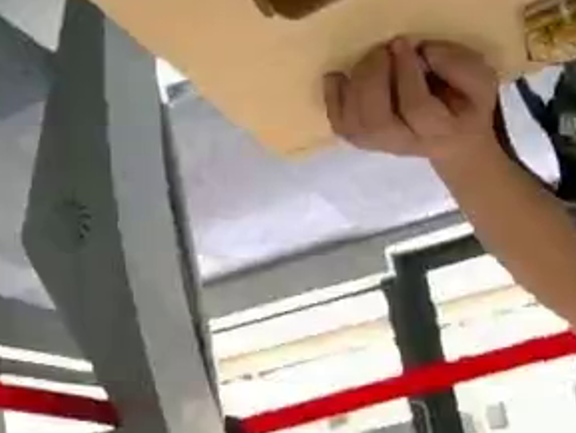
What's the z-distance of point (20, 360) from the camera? 3.2 m
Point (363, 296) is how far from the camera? 3.7 m
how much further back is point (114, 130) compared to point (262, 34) 0.9 m
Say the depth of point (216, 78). 0.6 m
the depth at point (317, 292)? 3.6 m
